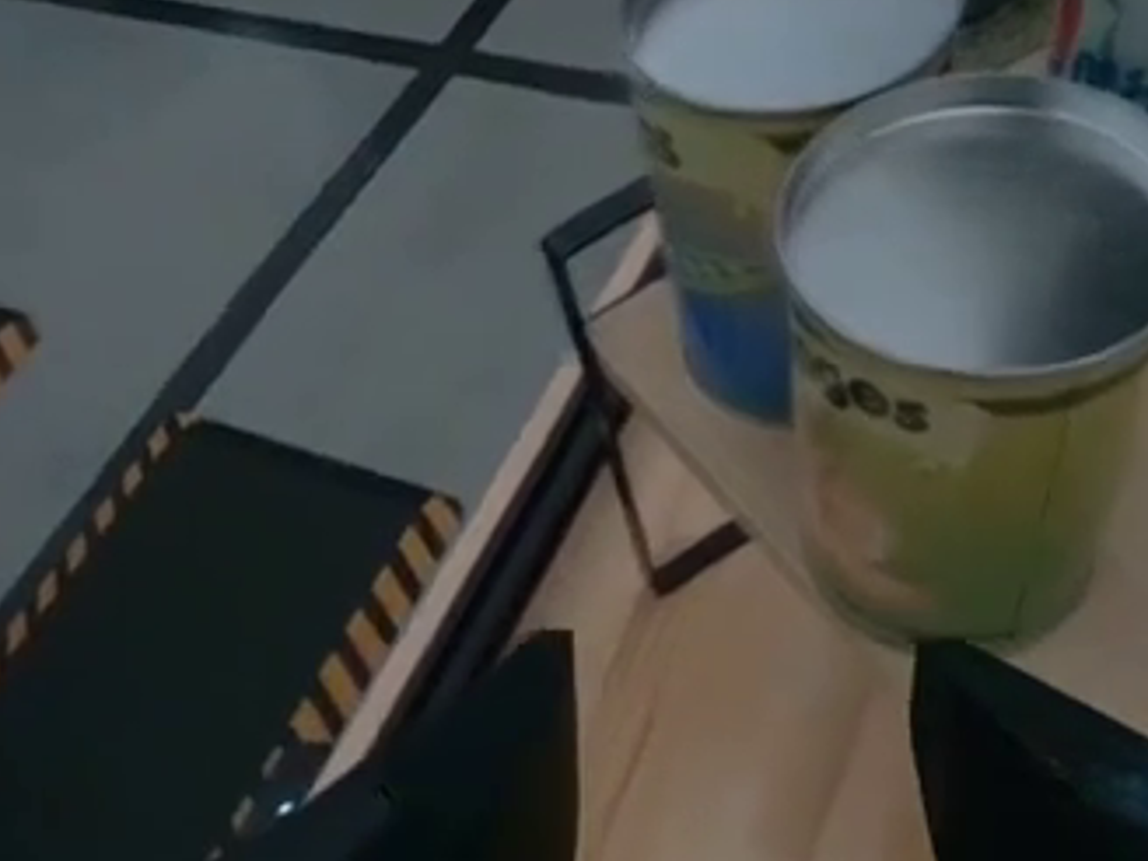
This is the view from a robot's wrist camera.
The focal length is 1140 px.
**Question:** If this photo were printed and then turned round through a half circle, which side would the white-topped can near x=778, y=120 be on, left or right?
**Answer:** left

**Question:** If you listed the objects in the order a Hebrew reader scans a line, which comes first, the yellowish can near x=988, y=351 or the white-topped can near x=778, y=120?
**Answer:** the yellowish can

